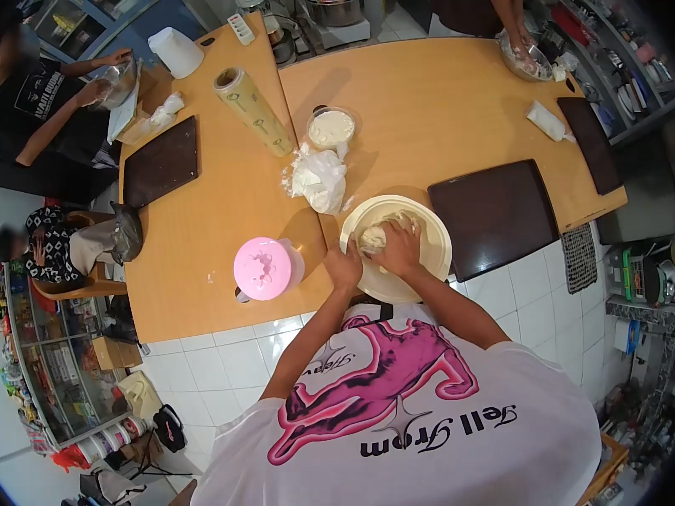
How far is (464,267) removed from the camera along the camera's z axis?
570mm

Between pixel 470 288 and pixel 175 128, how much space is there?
1544 millimetres

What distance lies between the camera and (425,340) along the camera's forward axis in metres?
0.321

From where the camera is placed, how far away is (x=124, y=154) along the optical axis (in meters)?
0.723

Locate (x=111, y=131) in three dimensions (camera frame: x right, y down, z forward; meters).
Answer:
(-0.801, -0.441, 0.577)

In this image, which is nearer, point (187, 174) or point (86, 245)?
point (187, 174)

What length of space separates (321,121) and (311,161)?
180 mm

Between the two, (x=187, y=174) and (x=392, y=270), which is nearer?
(x=392, y=270)

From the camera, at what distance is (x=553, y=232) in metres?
0.537

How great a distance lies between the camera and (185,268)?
2.152 ft

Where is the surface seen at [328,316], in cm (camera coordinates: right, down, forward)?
(-1.6, 11.1, 44.4)

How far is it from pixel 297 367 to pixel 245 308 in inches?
12.57

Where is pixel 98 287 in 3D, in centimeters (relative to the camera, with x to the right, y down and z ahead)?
(-142.5, 20.6, 104.6)

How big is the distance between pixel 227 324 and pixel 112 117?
87.5cm

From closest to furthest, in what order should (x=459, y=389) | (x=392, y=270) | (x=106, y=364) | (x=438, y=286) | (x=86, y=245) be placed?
(x=459, y=389), (x=438, y=286), (x=392, y=270), (x=86, y=245), (x=106, y=364)

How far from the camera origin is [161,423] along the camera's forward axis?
1.328m

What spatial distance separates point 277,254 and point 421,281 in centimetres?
27.4

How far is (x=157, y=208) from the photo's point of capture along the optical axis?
26.65 inches

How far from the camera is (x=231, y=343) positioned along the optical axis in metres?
1.370

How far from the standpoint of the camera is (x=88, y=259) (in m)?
0.931

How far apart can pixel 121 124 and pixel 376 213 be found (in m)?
0.898

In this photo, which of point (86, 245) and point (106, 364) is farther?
point (106, 364)

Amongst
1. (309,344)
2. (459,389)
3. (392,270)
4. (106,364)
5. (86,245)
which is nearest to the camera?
(459,389)
